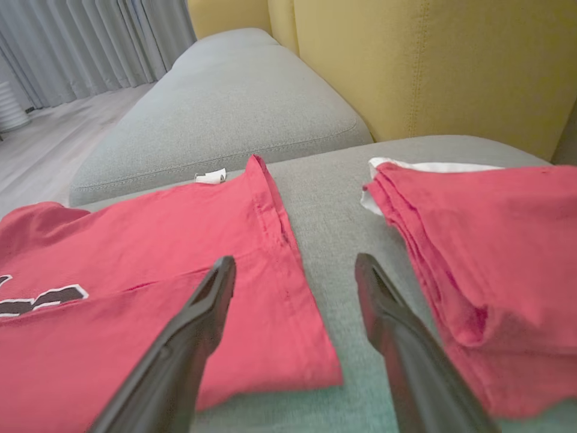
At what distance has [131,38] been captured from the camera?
3018 millimetres

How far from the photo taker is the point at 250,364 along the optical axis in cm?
14.0

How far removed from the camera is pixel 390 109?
0.494 metres

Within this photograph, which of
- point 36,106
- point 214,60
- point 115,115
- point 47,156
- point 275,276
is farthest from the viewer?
point 36,106

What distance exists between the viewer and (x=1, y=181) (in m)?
1.590

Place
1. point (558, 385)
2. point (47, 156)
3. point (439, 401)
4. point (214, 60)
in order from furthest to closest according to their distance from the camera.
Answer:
point (47, 156) > point (214, 60) > point (558, 385) > point (439, 401)

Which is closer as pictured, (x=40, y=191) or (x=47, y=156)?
(x=40, y=191)

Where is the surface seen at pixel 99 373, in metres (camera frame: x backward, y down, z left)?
(-0.147, 0.082, 0.099)

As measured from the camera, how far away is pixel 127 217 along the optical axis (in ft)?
0.893

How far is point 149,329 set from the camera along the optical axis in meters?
0.164

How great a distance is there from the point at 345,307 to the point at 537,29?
475mm

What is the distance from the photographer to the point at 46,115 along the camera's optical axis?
113.07 inches

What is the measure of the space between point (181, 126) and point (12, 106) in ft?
10.128

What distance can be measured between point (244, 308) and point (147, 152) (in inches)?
17.03

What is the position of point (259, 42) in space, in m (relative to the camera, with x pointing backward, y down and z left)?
(-1.423, -0.798, 0.132)

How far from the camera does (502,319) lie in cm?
10.7

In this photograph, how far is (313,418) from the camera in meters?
0.121

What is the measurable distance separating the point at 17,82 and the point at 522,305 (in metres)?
4.339

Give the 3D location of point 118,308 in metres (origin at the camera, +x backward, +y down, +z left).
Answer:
(-0.178, 0.057, 0.105)

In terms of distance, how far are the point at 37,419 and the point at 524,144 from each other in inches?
25.95

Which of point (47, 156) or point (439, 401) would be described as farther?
point (47, 156)

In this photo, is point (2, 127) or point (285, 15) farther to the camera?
point (2, 127)

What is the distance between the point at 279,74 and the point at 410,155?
561mm
